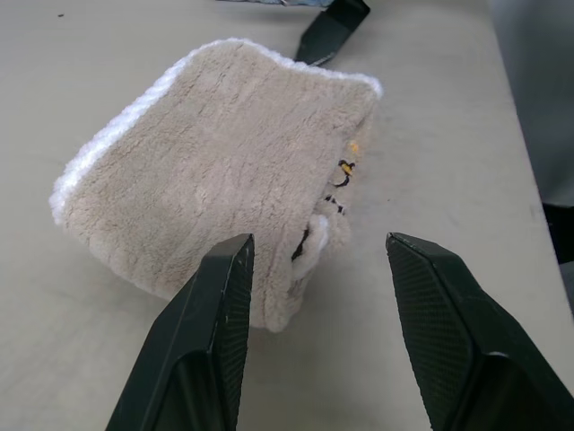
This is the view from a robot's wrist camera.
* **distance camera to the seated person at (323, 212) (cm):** Seated person not found
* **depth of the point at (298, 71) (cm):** 19.3
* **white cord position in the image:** No white cord in view
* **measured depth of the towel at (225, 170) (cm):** 15.5
